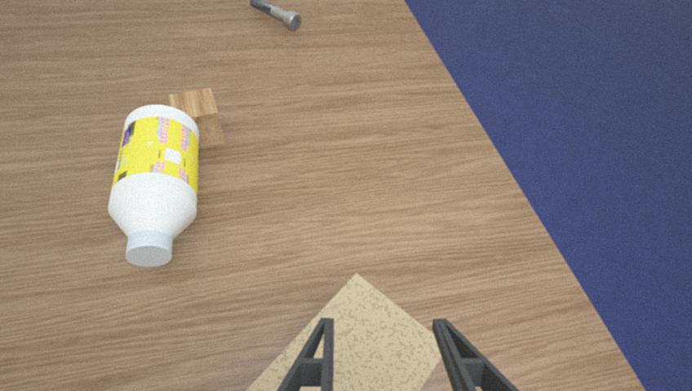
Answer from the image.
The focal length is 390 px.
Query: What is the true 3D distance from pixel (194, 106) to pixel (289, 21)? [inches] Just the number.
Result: 8.8
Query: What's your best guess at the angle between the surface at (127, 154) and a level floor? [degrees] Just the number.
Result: 28
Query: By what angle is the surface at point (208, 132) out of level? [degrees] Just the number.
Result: 90
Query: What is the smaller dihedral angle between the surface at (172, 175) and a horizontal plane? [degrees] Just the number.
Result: 39
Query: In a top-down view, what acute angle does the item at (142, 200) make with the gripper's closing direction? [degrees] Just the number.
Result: 79
